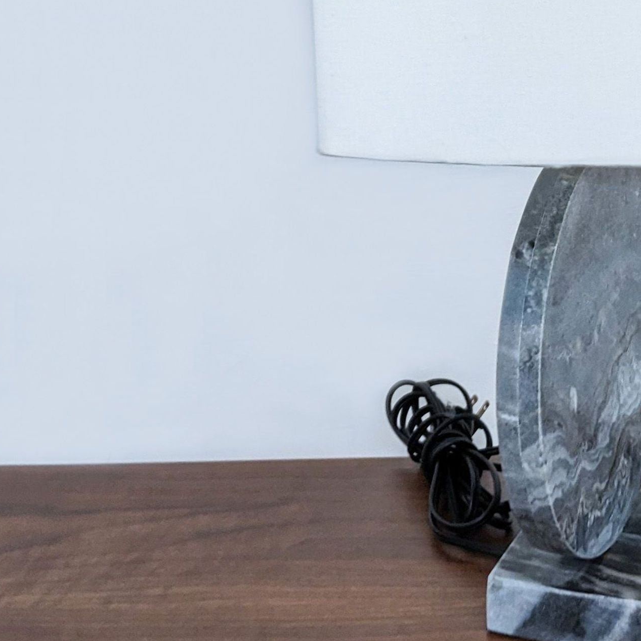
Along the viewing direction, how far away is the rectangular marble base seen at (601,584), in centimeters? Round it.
110
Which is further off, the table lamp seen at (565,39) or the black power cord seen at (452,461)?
black power cord
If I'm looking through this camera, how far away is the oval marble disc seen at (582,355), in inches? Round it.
43
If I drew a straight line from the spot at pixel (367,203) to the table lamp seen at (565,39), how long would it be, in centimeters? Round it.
46
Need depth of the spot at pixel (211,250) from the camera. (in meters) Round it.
1.41
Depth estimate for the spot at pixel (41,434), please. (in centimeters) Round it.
145
